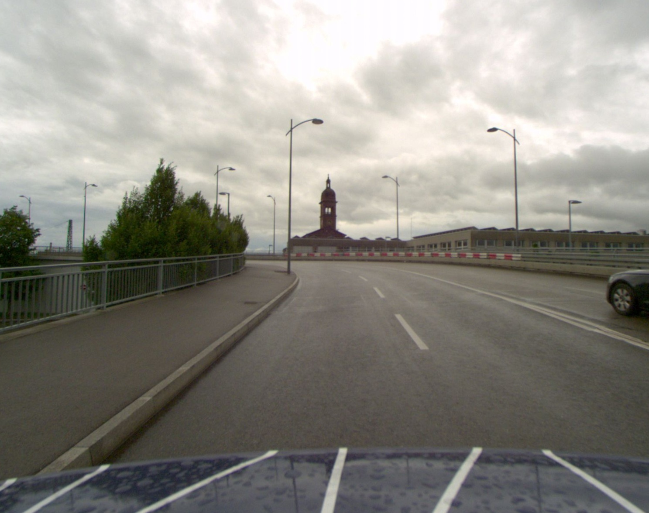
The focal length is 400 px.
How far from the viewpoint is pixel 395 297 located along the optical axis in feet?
41.1

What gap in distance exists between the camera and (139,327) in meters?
7.51

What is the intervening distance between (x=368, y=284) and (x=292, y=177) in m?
8.49

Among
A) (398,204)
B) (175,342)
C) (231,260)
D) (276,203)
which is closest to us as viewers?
(175,342)

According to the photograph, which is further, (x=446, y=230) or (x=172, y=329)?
(x=446, y=230)

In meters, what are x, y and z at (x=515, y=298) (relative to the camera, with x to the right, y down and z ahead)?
(5.51, 1.21, 11.19)

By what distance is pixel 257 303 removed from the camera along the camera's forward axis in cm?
1097

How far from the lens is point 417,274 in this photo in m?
20.9

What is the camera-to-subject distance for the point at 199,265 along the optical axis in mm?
13559

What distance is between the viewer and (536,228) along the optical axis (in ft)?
211

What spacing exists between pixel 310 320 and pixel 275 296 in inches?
137

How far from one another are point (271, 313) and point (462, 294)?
20.3 feet

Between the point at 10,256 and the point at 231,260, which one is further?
the point at 10,256

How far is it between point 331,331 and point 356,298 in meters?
4.86

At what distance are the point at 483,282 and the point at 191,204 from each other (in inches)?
534

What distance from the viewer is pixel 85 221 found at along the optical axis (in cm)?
4593

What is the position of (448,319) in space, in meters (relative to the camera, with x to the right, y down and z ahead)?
(2.72, 1.37, 8.55)

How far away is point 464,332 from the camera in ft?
24.0

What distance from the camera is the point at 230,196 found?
28.1 meters

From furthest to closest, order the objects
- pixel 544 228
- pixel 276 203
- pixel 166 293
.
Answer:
pixel 544 228 → pixel 276 203 → pixel 166 293

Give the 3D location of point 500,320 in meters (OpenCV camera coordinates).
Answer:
(3.70, 1.33, 8.14)

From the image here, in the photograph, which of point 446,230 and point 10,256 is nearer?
point 10,256

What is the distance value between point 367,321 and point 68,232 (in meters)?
85.2
